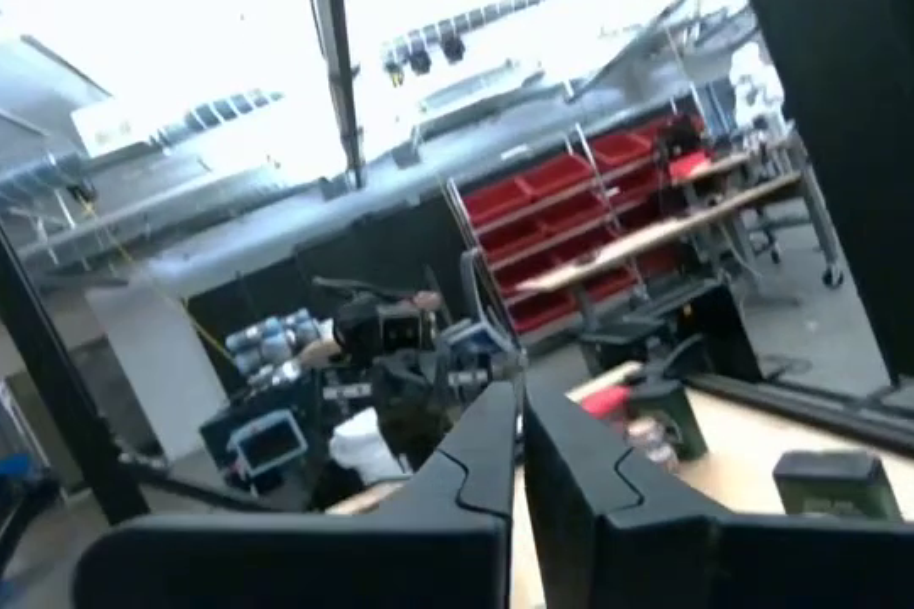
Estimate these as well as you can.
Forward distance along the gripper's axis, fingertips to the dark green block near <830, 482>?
about 184mm
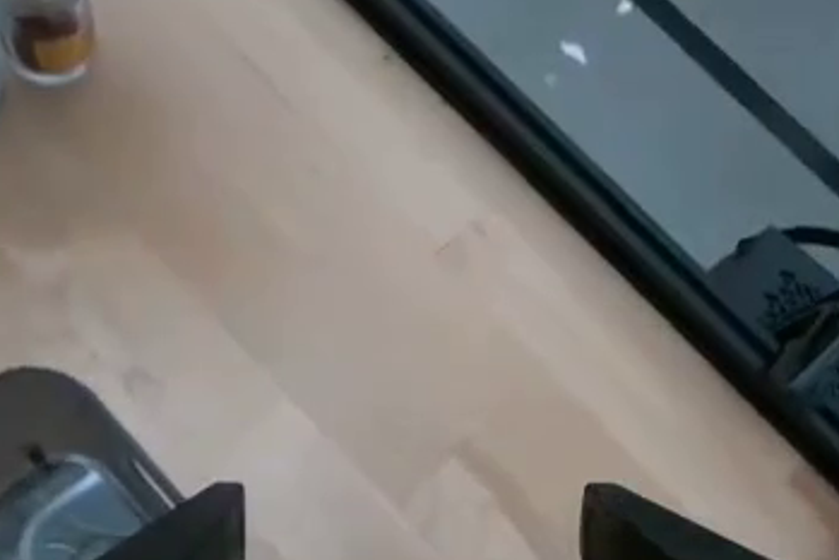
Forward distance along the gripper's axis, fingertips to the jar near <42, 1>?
about 240mm
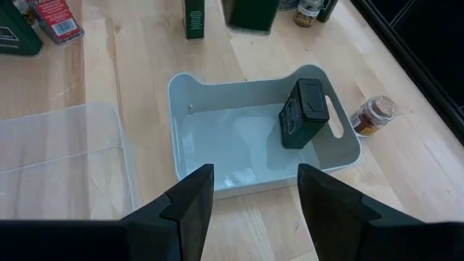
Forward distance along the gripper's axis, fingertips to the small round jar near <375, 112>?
about 203mm
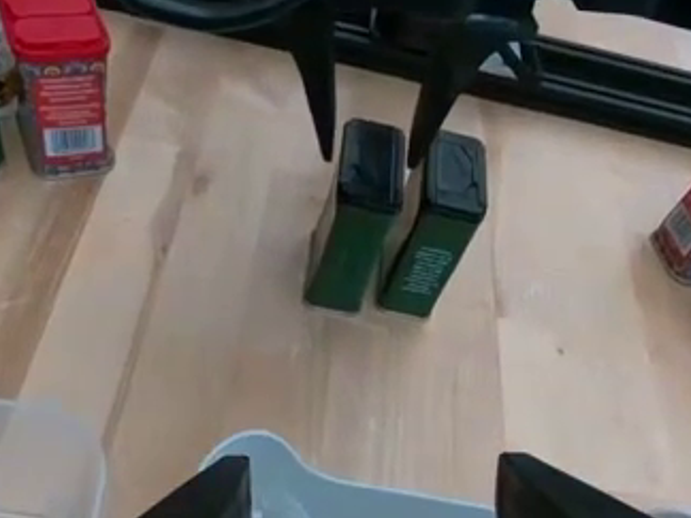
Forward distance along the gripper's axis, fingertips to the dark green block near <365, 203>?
about 218mm
